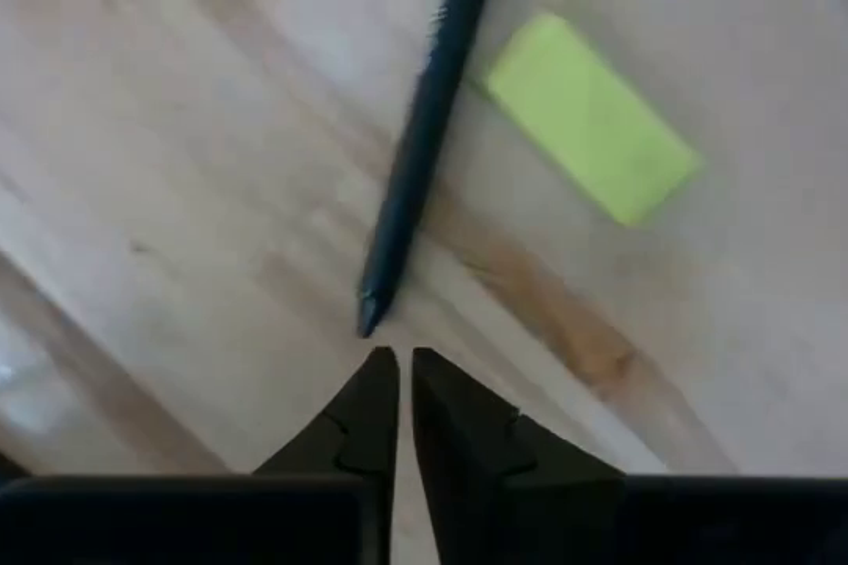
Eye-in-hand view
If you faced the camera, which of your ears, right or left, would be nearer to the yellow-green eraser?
left
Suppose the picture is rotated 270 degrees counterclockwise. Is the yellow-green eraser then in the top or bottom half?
bottom
